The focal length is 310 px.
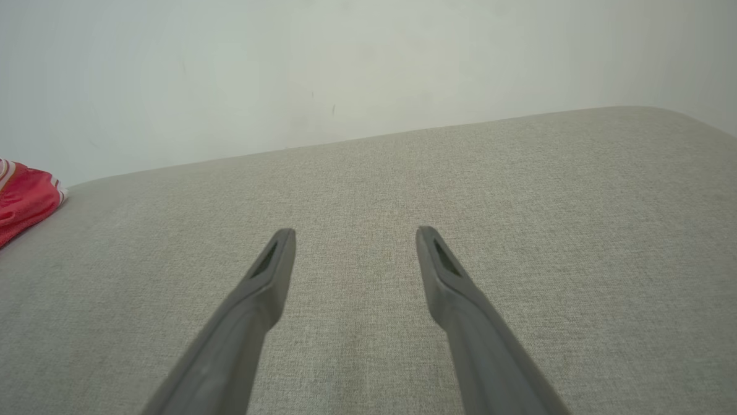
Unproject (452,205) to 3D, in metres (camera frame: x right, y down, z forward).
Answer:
(0.072, -0.002, 0.262)

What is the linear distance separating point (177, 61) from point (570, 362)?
0.741 m

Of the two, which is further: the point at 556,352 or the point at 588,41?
the point at 588,41

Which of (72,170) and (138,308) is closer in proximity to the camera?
(138,308)

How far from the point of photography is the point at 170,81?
612mm

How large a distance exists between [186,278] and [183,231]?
76mm

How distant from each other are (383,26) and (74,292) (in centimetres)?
56.3

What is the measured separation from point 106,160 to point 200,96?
1.073 ft

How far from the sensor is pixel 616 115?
0.392 m

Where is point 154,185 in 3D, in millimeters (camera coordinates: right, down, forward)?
(-301, -32, 420)

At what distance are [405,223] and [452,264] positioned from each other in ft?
0.528

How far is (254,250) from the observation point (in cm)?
25.7

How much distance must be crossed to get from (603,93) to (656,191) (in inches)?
17.29

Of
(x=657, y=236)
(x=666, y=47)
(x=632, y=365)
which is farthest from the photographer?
(x=666, y=47)

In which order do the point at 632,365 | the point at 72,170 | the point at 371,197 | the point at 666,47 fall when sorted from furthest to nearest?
the point at 72,170 → the point at 666,47 → the point at 371,197 → the point at 632,365

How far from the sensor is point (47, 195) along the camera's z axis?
0.418 m

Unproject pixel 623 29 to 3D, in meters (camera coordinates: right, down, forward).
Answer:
(0.435, -0.305, 0.517)

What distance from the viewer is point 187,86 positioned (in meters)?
0.615

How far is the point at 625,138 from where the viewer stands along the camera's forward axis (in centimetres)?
32.5

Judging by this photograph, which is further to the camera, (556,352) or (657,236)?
(657,236)

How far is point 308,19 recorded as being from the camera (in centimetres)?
54.2

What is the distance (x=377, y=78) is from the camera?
0.587m

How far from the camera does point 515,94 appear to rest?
586mm
